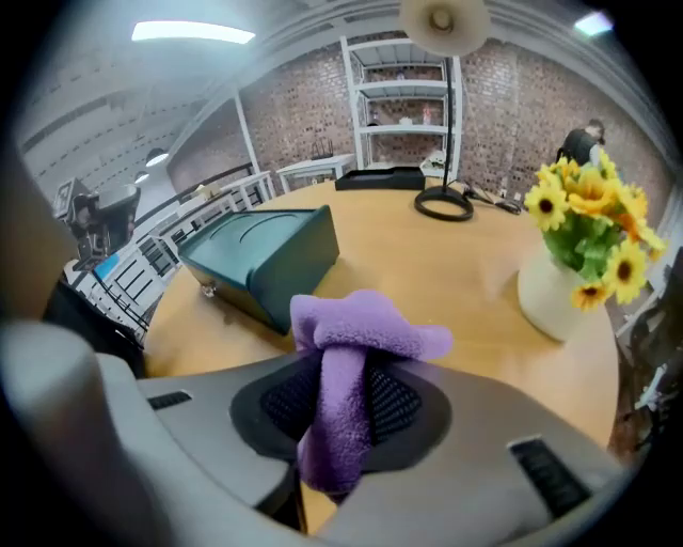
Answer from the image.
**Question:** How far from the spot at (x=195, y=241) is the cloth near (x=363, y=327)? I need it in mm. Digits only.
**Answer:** 323

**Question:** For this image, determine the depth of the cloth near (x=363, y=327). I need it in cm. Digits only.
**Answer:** 8.1

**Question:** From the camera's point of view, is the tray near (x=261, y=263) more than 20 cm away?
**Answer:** no

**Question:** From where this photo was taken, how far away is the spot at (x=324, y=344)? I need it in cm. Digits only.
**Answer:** 8.5

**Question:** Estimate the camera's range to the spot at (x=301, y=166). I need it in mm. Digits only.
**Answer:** 1648

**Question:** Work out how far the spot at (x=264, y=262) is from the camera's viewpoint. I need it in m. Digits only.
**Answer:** 0.126

